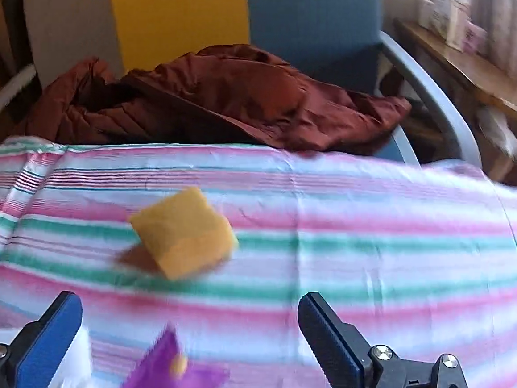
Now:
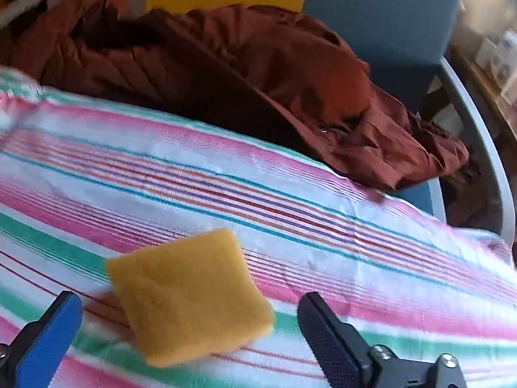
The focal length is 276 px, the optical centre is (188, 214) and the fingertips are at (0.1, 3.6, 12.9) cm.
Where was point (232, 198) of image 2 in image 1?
[202, 178]
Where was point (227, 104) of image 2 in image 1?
[194, 127]
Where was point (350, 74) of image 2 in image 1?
[279, 80]
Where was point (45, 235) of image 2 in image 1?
[87, 226]
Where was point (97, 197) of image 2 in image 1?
[118, 197]
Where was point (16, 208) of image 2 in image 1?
[63, 216]
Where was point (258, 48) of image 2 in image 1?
[208, 82]
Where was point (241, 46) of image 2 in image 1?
[196, 84]
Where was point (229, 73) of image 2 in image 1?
[191, 106]
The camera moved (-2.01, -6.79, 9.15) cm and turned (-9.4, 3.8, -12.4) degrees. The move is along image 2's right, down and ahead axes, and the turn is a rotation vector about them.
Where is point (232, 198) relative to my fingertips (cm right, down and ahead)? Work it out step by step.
Same point in image 1: (202, 178)
Lens distortion: small
Without the rotation = (202, 178) rotated by (9.4, -3.8, 12.4) degrees = (197, 133)
Disparity in y = 133 - 198 = -65 px
Pixels from centre = 133 - 214 = -81 px
Depth = (focal length * move down - pixels from centre * move ahead) / disparity = (276 * (-6.79) - (-81) * 9.15) / (-65) = (-1874.04 - (-741.15)) / (-65) = -1132.89 / (-65) = 17.4 cm
Right of the camera = (x - centre x) * depth / focal length = (232 - 188) * 17.4 / 276 = 2.8 cm
Down from the camera = (y - centre y) * depth / focal length = (198 - 214) * 17.4 / 276 = -1.0 cm
Offset = (right, down, depth) - fingertips = (2.8, -1.0, 17.4) - (0.1, 3.6, 12.9) = (2.7, -4.6, 4.5) cm
Between the fingers? no
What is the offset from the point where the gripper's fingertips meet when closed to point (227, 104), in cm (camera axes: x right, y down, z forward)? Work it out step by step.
Same point in image 1: (194, 127)
Lens distortion: too large to triangulate
Depth: about 23.6 cm
Right of the camera: about 3.5 cm
Down from the camera: about -10.1 cm
Offset = (right, down, depth) - fingertips = (3.5, -10.1, 23.6) - (0.1, 3.6, 12.9) = (3.4, -13.7, 10.7) cm
Between the fingers? no
